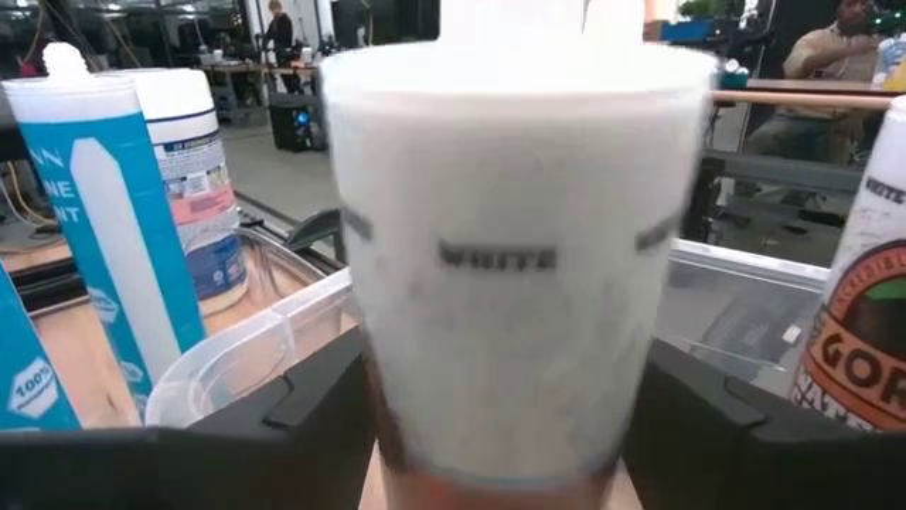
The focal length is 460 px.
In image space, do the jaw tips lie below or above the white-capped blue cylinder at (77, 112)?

Below.

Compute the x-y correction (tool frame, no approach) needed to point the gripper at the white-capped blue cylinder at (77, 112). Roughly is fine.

17 cm left; 5 cm up.

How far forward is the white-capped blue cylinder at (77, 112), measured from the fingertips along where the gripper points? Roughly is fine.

Roughly 11 cm.

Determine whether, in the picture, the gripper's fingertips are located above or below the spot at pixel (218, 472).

Above.

